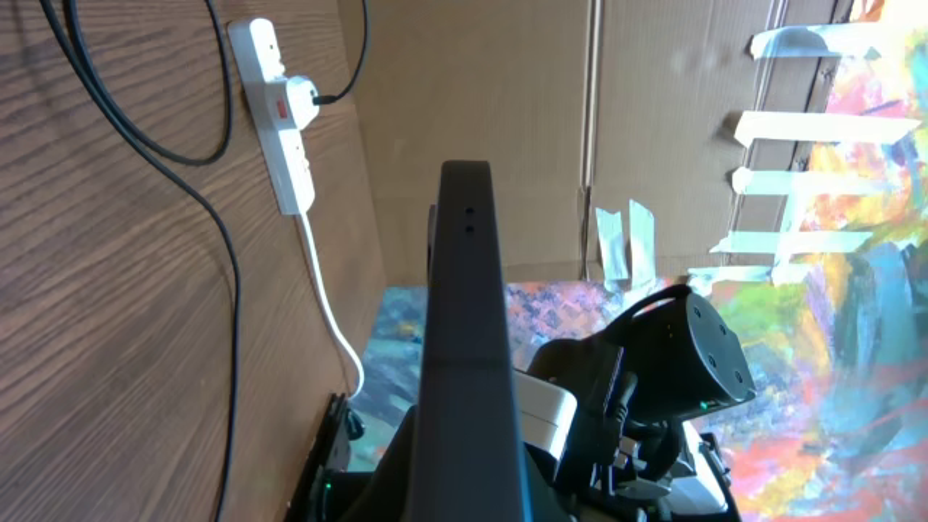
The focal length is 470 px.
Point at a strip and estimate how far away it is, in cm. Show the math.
Location: (833, 41)
Endpoints: (751, 41), (885, 41)
Apparent size = 885 - 751 = 134 px
True size: about 22.0 cm
Depth = focal length * true size / apparent size = 470 * 22.0 / 134 = 77.2 cm
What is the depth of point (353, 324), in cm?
79.5
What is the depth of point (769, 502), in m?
1.40
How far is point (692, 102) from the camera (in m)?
0.85
